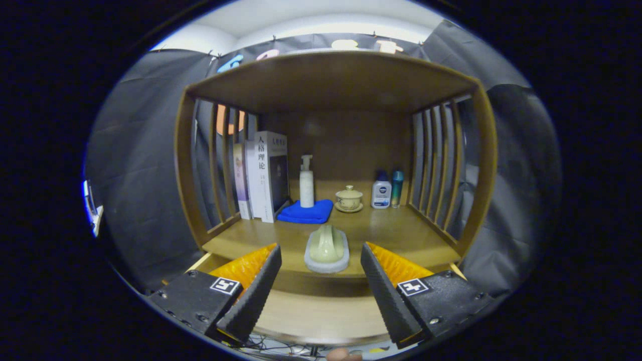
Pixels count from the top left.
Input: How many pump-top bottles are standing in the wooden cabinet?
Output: There is one pump-top bottle.
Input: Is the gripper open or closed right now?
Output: Open
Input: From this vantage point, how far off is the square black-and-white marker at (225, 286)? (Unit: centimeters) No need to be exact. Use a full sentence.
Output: In camera coordinates, the square black-and-white marker at (225, 286) has a depth of 6 cm.
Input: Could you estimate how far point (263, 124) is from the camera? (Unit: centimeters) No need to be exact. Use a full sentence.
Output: The estimated depth of point (263, 124) from the camera is 51 cm.
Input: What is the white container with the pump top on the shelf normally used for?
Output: Dispensing liquid, such as soap or lotion
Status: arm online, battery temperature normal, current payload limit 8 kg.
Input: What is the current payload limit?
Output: 8 kg
